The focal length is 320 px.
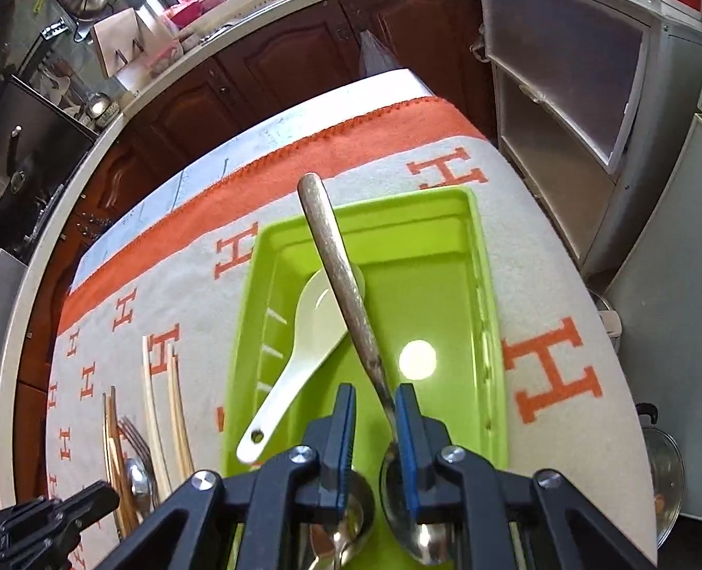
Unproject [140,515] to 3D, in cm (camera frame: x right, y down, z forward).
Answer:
(-17.5, 17.7, 16.1)

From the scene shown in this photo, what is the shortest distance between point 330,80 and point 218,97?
0.333 metres

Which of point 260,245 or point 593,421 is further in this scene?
point 260,245

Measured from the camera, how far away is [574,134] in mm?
455

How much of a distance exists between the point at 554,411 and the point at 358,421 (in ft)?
0.323

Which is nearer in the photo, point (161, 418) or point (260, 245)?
point (260, 245)

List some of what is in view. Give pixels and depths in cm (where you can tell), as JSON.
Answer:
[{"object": "metal spoon", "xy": [345, 285]}, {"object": "green tray", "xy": [493, 316], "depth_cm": 10.7}]

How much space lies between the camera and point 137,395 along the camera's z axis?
225 millimetres

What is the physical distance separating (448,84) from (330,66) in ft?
1.194

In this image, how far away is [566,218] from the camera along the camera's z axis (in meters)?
0.673

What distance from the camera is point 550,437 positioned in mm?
114

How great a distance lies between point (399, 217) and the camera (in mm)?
161

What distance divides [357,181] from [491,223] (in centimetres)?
10.8

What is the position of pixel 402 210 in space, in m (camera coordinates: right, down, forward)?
(0.026, -0.038, 0.158)

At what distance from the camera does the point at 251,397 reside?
0.143 m

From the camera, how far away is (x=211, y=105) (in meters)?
0.787

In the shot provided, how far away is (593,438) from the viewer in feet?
0.341

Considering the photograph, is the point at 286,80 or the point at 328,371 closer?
the point at 328,371
